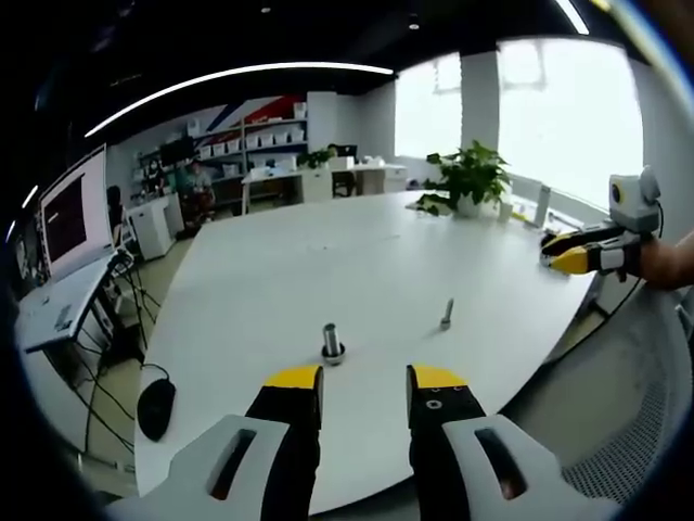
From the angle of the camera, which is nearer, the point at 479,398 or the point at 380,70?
the point at 479,398

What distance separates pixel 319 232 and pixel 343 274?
0.976ft

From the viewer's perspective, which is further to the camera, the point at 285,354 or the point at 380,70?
the point at 380,70

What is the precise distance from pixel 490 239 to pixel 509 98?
2.502 meters

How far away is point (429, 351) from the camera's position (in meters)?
0.335

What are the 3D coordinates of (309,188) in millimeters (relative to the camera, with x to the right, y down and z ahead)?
(-651, -995, 2781)

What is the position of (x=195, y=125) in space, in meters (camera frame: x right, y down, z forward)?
(-3.673, -3.135, 3.400)

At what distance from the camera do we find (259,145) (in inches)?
161.53

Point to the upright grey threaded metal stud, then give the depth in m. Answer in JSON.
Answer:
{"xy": [333, 344], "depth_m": 0.306}

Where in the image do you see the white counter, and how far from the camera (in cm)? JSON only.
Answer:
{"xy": [325, 250], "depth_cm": 66.2}

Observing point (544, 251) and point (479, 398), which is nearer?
point (479, 398)

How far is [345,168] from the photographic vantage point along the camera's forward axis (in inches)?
116.31

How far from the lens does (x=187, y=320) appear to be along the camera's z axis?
37.8cm

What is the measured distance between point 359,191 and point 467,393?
4.040 metres

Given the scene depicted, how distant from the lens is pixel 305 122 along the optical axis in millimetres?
4280

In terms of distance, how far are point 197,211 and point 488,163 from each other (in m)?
4.317

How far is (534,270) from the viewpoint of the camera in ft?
1.765

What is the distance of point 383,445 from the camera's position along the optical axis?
0.681 ft

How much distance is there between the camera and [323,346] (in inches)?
12.82
